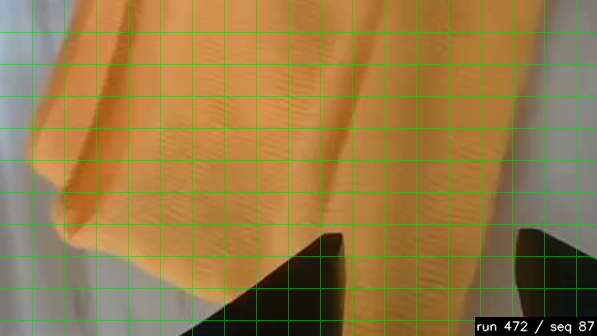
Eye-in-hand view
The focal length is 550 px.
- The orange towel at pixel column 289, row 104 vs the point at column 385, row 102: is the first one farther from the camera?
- yes
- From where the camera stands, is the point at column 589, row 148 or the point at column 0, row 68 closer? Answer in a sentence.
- The point at column 589, row 148 is nearer the lens.
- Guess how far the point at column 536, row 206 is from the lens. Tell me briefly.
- Depth: 13.8 cm.
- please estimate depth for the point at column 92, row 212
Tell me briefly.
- Around 20.0 cm.
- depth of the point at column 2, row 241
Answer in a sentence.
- That's 26.0 cm.
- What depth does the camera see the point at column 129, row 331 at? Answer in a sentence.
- The point at column 129, row 331 sits about 21.6 cm away.
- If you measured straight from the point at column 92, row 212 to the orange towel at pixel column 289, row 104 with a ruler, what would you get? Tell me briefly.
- Around 8.4 cm, point to point.
